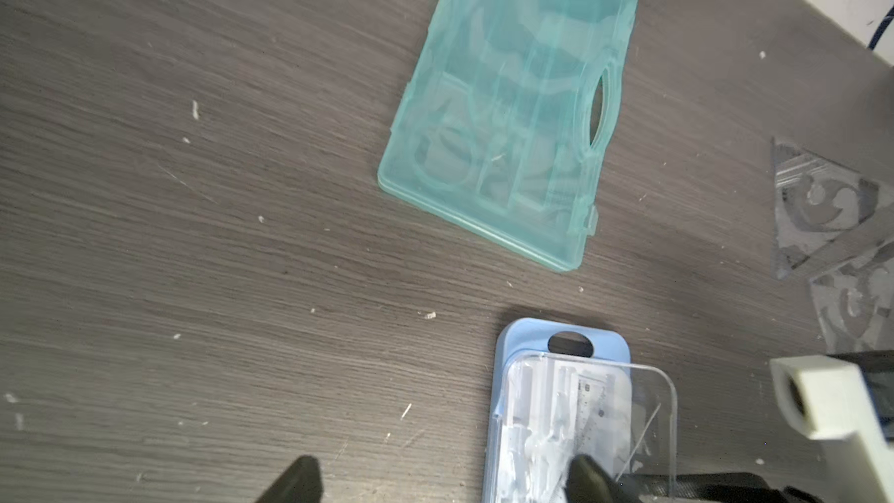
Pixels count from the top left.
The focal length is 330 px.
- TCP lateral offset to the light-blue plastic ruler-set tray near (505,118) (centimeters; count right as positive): +5
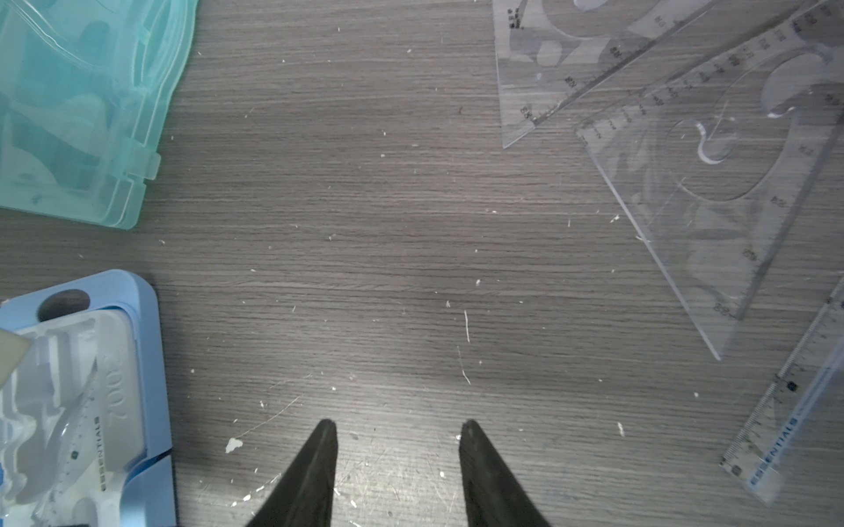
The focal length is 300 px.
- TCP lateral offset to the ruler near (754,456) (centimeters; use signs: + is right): +17
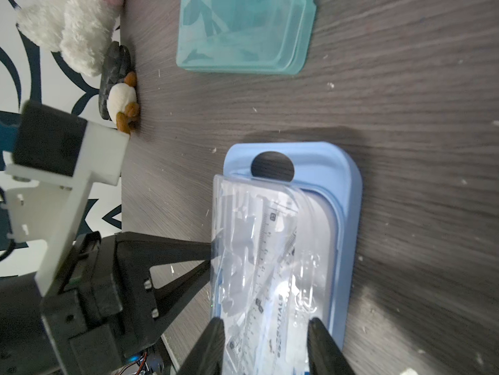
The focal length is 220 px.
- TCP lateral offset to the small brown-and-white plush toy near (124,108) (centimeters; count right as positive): -25
